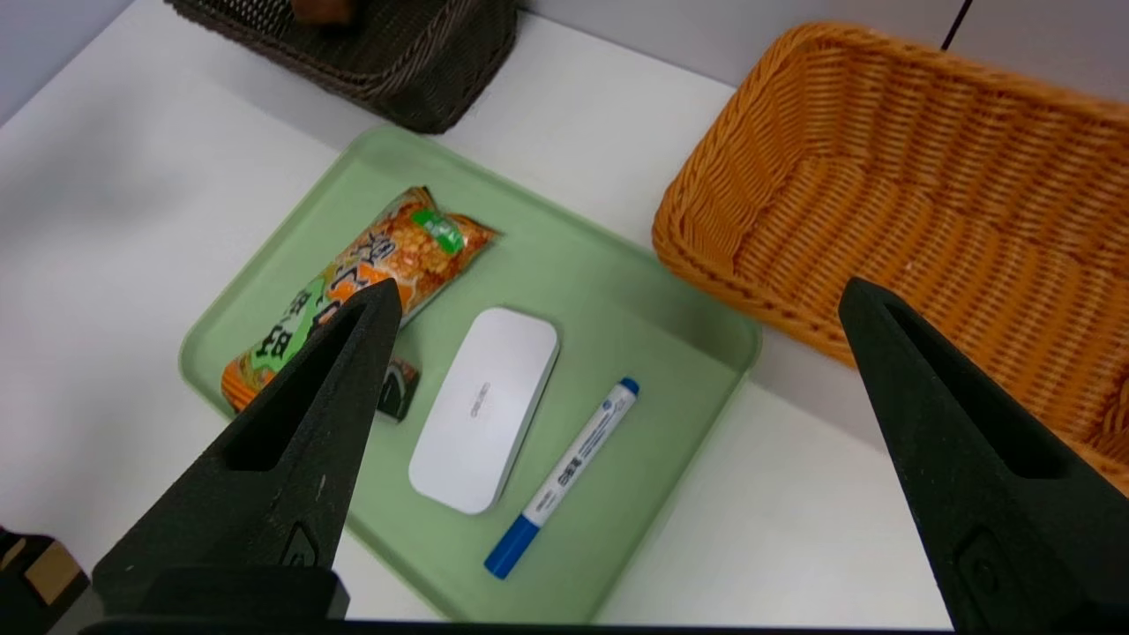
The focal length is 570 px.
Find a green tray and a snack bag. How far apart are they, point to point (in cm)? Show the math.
Green tray: at (648, 329), depth ≈ 39.4 cm
Snack bag: at (421, 243), depth ≈ 39.3 cm
Difference across the image ≈ 16.7 cm
Depth difference = 39.4 - 39.3 = 0.1 cm
Straight-line distance = √(difference across the image² + depth difference²) = √(16.7² + 0.1²) = 16.7 cm
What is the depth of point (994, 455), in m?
0.074
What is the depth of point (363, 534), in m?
0.376
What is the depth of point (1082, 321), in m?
0.333
